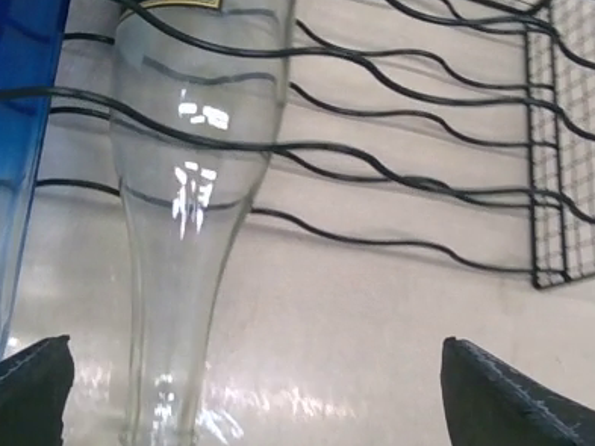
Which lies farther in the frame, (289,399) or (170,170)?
(289,399)

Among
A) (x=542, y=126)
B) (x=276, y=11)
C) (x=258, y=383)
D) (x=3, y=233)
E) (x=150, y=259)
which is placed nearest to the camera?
(x=3, y=233)

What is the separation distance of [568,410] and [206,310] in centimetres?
19.6

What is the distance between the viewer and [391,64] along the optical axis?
0.406m

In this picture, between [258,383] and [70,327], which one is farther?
[258,383]

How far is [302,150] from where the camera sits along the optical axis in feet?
1.215

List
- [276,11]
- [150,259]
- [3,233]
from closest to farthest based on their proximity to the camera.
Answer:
[3,233]
[150,259]
[276,11]

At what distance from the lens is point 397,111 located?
393 millimetres

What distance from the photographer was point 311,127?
0.376 m

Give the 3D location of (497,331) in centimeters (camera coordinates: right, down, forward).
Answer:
(11.9, 6.5, 38.7)

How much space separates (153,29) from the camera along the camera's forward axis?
27.8 centimetres

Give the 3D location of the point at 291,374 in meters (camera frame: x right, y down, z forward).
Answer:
(-0.003, 0.079, 0.336)

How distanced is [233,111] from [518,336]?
0.743ft

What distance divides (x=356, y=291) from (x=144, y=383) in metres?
0.141

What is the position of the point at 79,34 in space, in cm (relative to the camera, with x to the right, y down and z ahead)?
(-11.3, -9.8, 33.8)

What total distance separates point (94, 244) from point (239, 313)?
0.264 feet

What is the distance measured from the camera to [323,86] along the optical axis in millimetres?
385

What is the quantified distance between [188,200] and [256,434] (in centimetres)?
12.6

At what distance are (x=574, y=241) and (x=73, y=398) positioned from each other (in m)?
0.321

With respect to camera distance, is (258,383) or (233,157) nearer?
(233,157)

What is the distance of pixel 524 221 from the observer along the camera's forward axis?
1.358 ft

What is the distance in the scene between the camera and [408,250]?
0.379m

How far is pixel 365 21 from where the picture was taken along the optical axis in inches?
16.05
